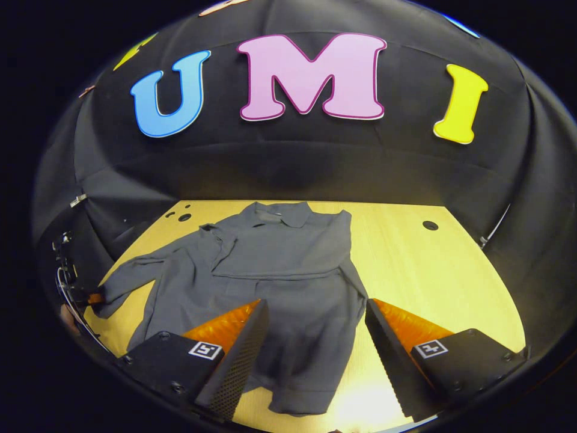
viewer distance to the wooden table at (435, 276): 12 in
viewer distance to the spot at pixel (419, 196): 22 in
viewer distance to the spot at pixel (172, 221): 24 in
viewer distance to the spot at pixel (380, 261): 15 in
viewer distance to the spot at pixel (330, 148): 19 in
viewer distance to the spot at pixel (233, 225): 22 in
